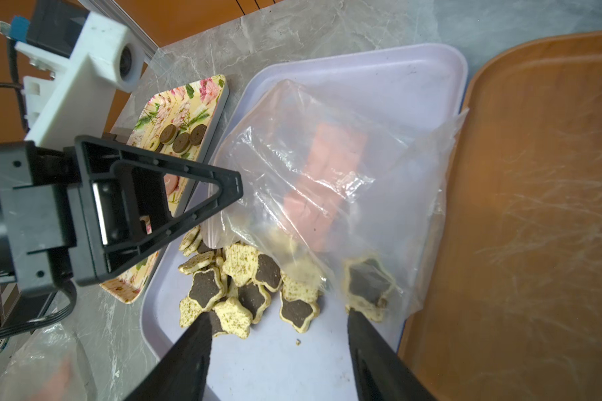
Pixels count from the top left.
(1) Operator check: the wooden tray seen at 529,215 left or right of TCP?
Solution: right
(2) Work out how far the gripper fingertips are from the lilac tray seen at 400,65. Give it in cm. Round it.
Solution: 21 cm
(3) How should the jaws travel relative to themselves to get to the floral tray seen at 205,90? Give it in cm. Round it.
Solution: 12 cm left, then 7 cm up, then 32 cm forward
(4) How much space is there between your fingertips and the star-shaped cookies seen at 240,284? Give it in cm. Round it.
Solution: 9 cm
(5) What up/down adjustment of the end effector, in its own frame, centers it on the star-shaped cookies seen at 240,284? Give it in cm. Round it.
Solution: 5 cm down
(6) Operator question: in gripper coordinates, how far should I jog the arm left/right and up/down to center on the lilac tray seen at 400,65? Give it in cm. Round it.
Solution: 10 cm right, then 10 cm up
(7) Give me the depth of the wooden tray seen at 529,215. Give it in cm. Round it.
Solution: 12 cm
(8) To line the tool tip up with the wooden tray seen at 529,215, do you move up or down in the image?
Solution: up
